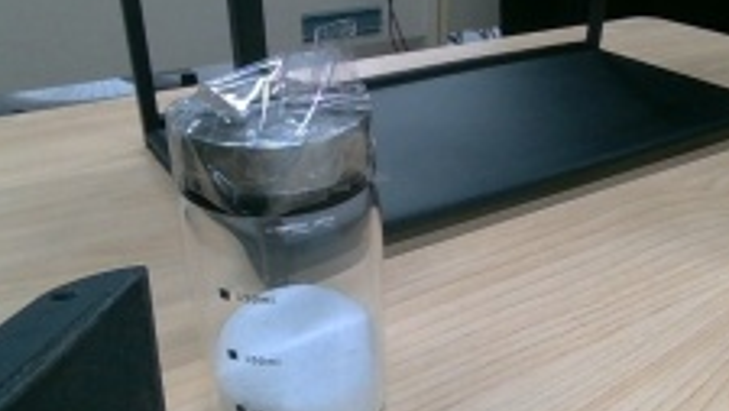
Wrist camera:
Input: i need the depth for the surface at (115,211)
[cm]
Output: 44.1 cm
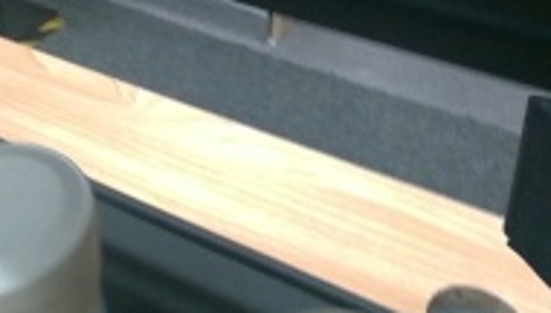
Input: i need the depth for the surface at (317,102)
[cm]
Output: 156.6 cm
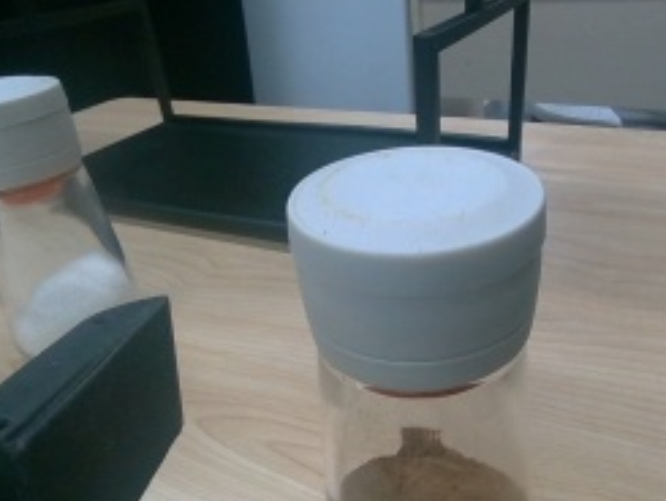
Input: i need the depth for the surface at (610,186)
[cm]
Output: 49.7 cm
